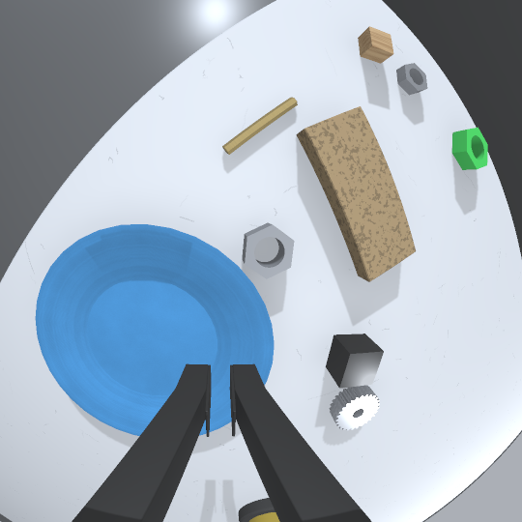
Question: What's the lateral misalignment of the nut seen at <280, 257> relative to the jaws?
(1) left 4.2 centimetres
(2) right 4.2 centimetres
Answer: (2) right 4.2 centimetres

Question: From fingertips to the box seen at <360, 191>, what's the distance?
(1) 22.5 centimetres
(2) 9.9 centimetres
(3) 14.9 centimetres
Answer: (3) 14.9 centimetres

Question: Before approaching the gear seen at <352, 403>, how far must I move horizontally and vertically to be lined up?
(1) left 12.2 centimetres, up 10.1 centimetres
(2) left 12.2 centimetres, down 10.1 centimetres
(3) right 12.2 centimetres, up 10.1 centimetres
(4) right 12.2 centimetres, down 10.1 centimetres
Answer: (4) right 12.2 centimetres, down 10.1 centimetres

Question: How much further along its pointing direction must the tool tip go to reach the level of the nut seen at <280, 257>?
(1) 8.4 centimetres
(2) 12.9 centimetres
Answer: (1) 8.4 centimetres

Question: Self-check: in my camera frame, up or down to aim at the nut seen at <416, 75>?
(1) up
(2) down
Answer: (1) up

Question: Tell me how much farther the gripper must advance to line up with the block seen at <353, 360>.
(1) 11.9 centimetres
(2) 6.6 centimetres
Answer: (2) 6.6 centimetres

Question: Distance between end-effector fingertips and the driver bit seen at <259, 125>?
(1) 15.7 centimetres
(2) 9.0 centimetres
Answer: (1) 15.7 centimetres

